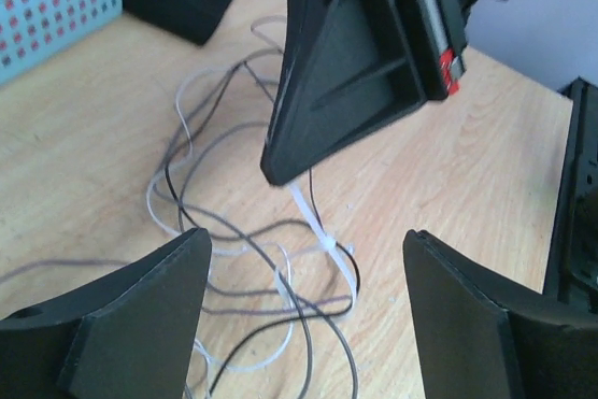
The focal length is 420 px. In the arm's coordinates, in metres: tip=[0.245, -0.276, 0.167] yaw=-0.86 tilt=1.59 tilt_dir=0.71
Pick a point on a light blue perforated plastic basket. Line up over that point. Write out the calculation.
Light blue perforated plastic basket: pixel (17, 25)
Where the gripper would land: (234, 382)
Gap right in the image ≈ -0.212 m
Gap up in the image ≈ 0.244 m
Image right, in the arm's axes = (cos(yaw), sin(yaw)) = (cos(-0.86), sin(-0.86)) = (0.652, -0.758)
Image up, in the arm's axes = (-sin(yaw), cos(yaw)) = (0.758, 0.652)
Move = gap right * image right + gap up * image up = -0.212 * (0.652, -0.758) + 0.244 * (0.758, 0.652) = (0.047, 0.320) m
New position = tip + move = (0.245, -0.276) + (0.047, 0.320) = (0.292, 0.044) m
Length of the move = sqrt(0.047^2 + 0.320^2) = 0.323 m
Lined up to begin with (within 0.02 m)? 0.323 >= 0.02, so no
